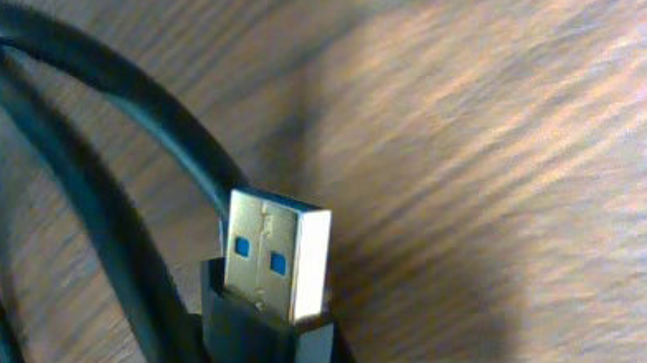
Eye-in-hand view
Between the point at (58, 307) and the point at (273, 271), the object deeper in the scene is the point at (58, 307).
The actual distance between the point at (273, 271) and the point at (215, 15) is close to 5 centimetres.
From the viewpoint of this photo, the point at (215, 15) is 10 centimetres away.
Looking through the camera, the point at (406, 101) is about 9 centimetres away.
